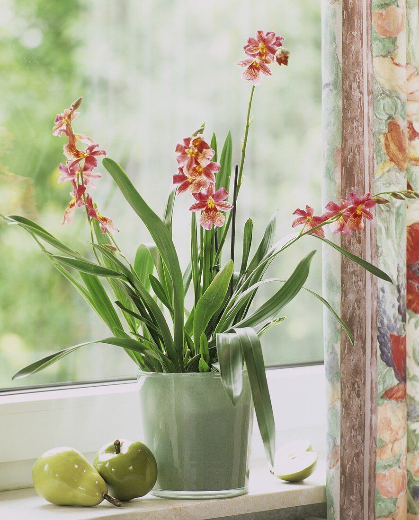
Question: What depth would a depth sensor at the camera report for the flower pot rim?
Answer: About 109.2 cm.

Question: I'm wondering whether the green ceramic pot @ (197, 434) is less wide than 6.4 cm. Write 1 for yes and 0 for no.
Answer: 0

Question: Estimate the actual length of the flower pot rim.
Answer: About 13.2 cm.

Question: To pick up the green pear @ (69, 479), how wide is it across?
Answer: About 6.7 cm.

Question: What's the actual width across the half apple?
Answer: About 6.2 cm.

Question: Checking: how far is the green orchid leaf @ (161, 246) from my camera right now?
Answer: About 106.0 cm.

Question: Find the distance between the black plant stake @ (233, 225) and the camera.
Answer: About 112.4 cm.

